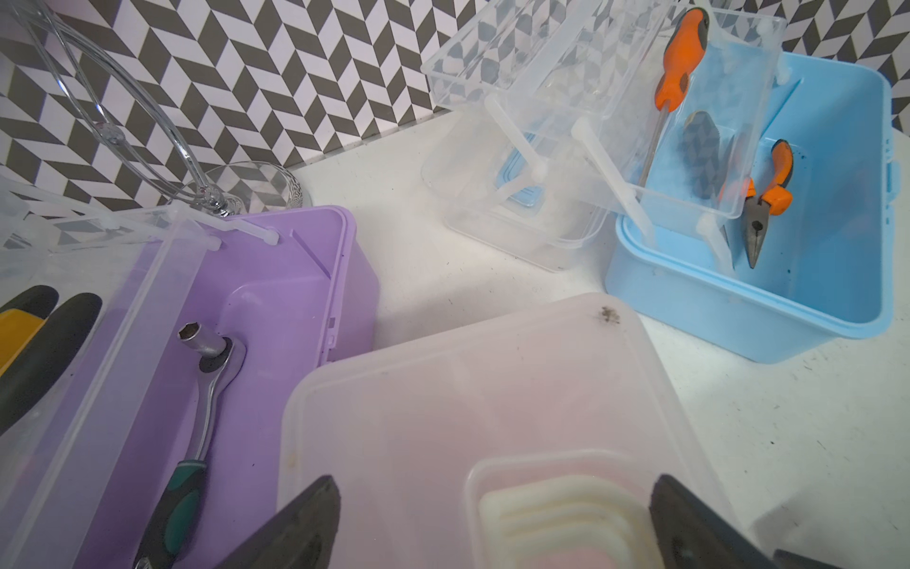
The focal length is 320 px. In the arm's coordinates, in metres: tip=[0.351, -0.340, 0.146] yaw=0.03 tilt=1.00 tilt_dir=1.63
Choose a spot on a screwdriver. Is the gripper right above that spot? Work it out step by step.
Screwdriver: pixel (687, 46)
Going straight down, the gripper lands at: (483, 489)
Offset right in the image ≈ 0.173 m
Offset up in the image ≈ 0.293 m
Image right, in the arm's axes = (cos(yaw), sin(yaw)) = (cos(0.03), sin(0.03)) = (1.000, 0.030)
Image up, in the arm's axes = (-sin(yaw), cos(yaw)) = (-0.030, 1.000)
Move = offset right * image right + offset up * image up = 0.173 * (1.000, 0.030) + 0.293 * (-0.030, 1.000) = (0.164, 0.298) m
New position = tip + move = (0.351, -0.340) + (0.164, 0.298) = (0.515, -0.042) m
Distance to move = sqrt(0.164^2 + 0.298^2) = 0.340 m
Lined up (within 0.02 m)? 0.340 >= 0.02, so no
